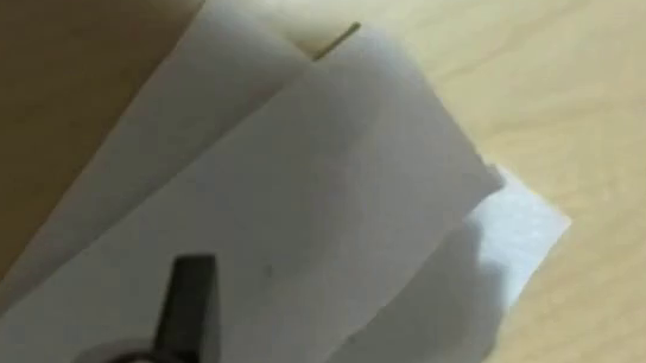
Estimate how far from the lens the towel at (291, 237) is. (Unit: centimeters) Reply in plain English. Estimated at 24.0 centimeters.
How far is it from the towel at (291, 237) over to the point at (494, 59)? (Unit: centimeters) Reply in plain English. About 7.5 centimeters, straight-line.
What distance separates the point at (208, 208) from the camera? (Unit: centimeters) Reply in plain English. That's 23.2 centimeters.
